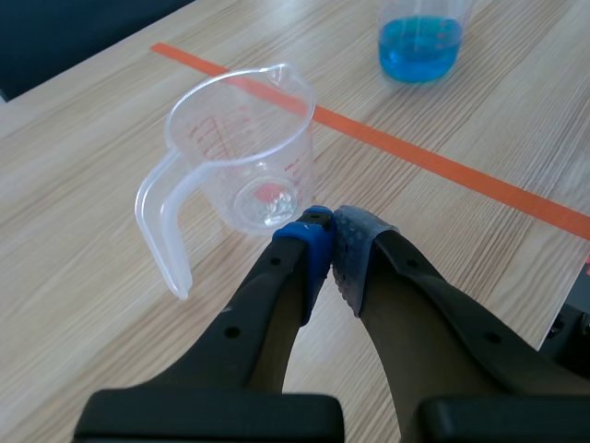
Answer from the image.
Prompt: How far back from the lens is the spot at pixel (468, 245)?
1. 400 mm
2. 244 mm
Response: 2.

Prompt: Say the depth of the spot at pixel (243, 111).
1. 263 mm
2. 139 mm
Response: 1.

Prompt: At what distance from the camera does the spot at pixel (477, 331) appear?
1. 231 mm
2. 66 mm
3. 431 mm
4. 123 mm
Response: 2.

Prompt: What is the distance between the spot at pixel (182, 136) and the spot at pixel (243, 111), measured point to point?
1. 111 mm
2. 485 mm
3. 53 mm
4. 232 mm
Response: 3.

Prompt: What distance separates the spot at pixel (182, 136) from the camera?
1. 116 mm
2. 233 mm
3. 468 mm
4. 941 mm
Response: 2.

